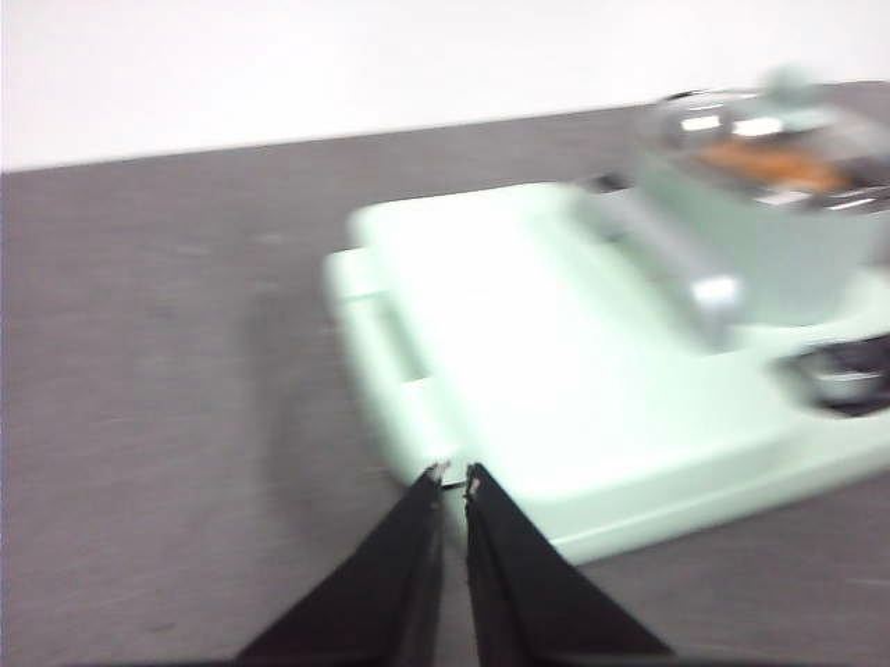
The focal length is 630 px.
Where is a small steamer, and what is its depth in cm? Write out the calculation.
Pixel: (764, 235)
Edge pixels: (597, 175), (707, 526)
Apparent size = sqrt((707 - 597)^2 + (526 - 175)^2) = 368 px
Actual size: about 20.6 cm
Depth = focal length * actual size / apparent size = 630 * 20.6 / 368 = 35.3 cm
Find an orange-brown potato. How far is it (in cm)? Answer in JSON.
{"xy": [778, 167], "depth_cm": 37.9}
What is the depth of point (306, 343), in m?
0.448
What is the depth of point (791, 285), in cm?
37.7
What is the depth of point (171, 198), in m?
0.596
